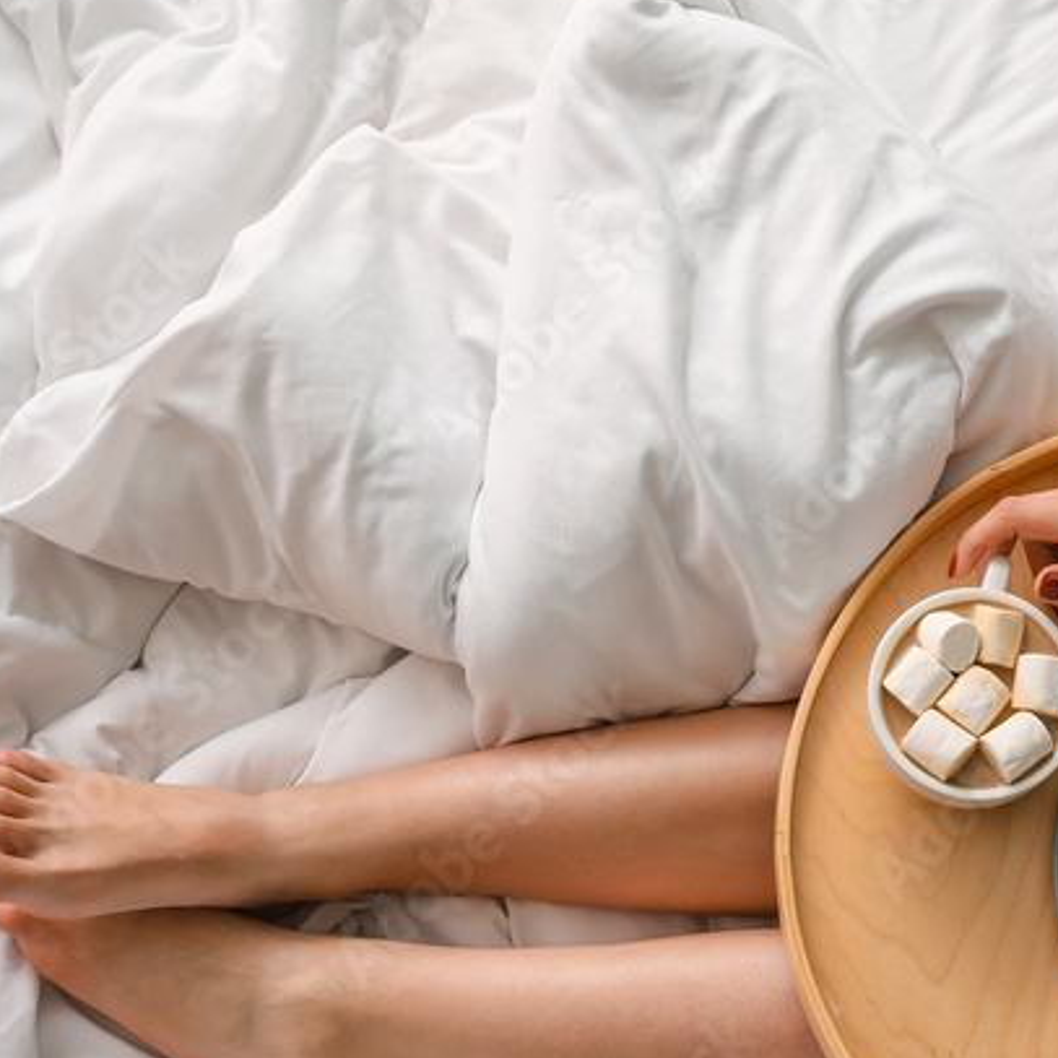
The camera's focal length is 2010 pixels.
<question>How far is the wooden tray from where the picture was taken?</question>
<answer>96.6 cm.</answer>
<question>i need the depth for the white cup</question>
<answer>97.0 cm.</answer>
